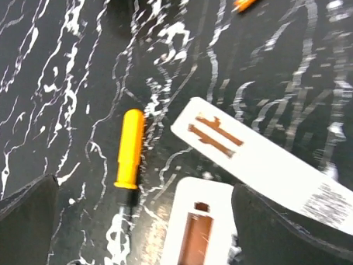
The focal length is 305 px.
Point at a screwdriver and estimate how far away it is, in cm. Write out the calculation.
Pixel: (129, 147)
Edge pixels: (121, 217), (135, 108)
Span in the image = √((135 - 121)² + (217 - 108)²) = 110 px
Actual span ≈ 9.9 cm
Depth = focal length · actual span / span in the image = 305 · 9.9 / 110 = 27.4 cm
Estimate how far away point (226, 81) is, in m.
0.266
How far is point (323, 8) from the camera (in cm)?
24.7
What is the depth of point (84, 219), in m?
0.292
